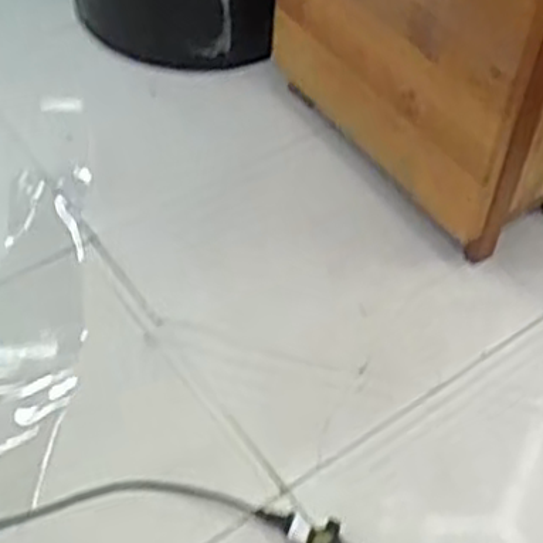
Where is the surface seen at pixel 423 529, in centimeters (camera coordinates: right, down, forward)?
(22.3, 37.7, 143.0)

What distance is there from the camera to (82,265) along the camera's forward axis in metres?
1.677

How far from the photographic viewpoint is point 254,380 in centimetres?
157.5

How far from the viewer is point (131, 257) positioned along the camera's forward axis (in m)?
1.738

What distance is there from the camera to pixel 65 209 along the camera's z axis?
174.2cm

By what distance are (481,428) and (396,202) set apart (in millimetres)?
475

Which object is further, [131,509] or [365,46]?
[365,46]

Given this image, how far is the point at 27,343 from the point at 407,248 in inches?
27.30

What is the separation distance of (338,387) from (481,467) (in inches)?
10.01

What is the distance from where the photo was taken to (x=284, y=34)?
173.4cm

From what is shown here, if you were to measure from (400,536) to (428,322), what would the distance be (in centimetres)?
38.5

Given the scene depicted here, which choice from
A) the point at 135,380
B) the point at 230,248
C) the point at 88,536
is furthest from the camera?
the point at 230,248

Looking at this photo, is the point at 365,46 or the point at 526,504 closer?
the point at 526,504

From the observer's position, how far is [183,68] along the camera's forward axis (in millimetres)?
1968

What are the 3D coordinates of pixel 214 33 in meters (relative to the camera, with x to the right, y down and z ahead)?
(-0.116, -0.485, 1.903)

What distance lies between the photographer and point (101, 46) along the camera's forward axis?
1923mm

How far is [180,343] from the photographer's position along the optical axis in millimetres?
1623

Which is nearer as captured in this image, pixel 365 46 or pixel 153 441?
pixel 153 441

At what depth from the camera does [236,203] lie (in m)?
1.862

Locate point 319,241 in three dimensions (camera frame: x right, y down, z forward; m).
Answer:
(0.087, -0.054, 1.708)

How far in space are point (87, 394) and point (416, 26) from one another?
0.777 m

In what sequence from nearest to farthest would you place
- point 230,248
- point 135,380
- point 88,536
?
point 88,536, point 135,380, point 230,248
